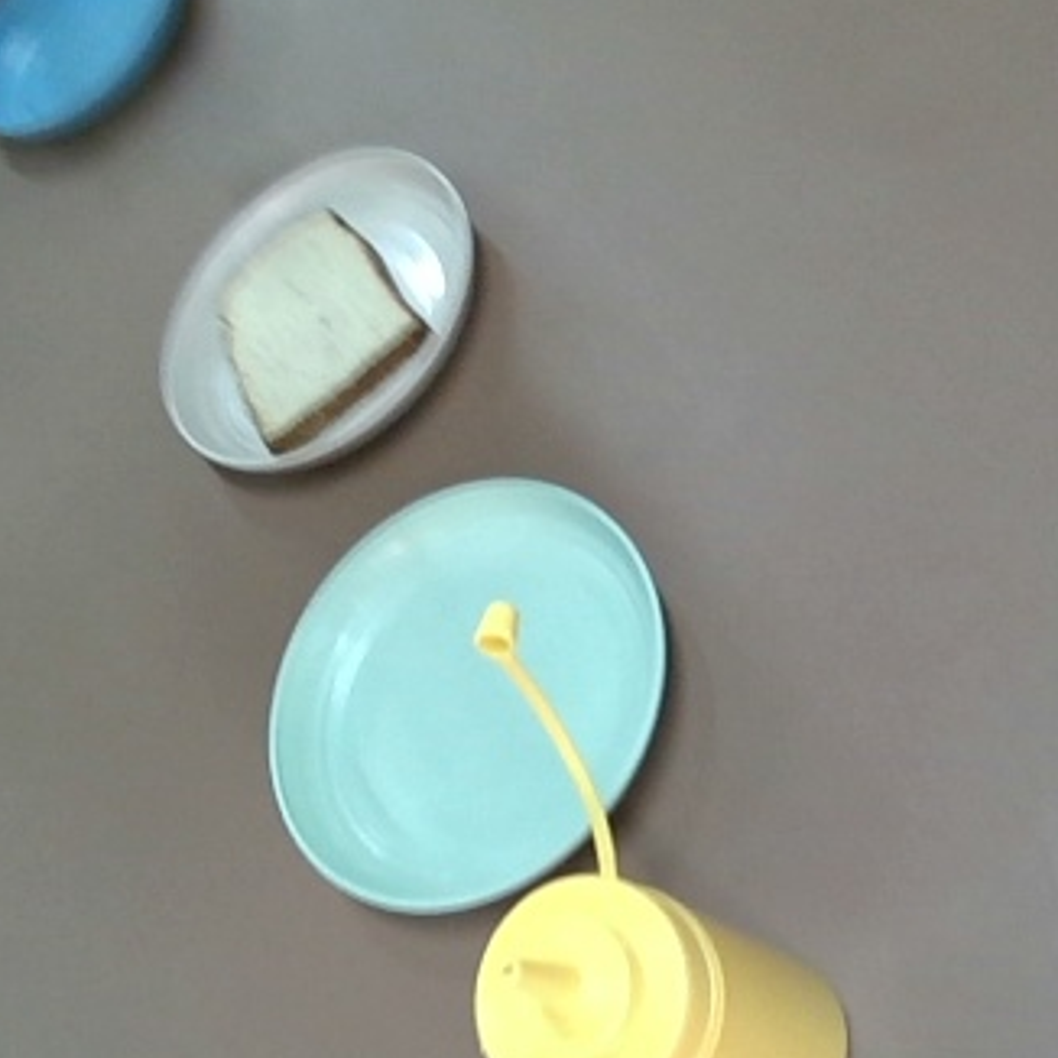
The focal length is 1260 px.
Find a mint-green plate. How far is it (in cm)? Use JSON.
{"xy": [426, 796], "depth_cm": 55.5}
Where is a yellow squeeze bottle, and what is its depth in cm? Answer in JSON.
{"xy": [627, 1014], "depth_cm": 31.1}
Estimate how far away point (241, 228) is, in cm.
72.5
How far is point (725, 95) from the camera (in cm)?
63.9
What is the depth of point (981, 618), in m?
0.49
